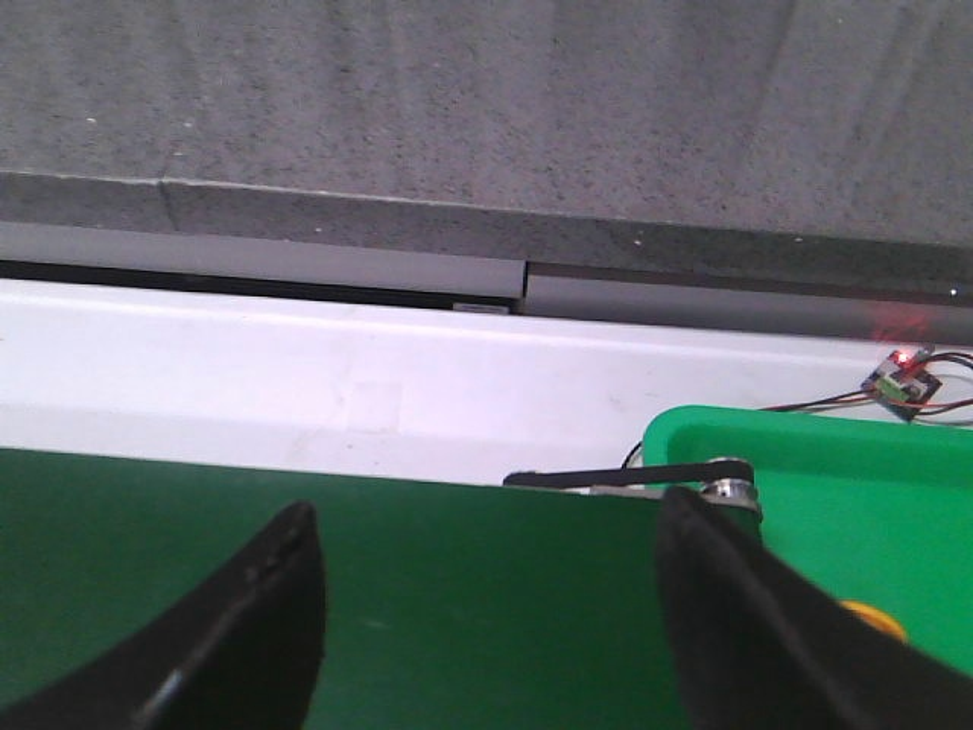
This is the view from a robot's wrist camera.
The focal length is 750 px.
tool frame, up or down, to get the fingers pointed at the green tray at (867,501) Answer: down
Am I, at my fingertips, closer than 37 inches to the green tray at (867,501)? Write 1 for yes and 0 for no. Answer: 1
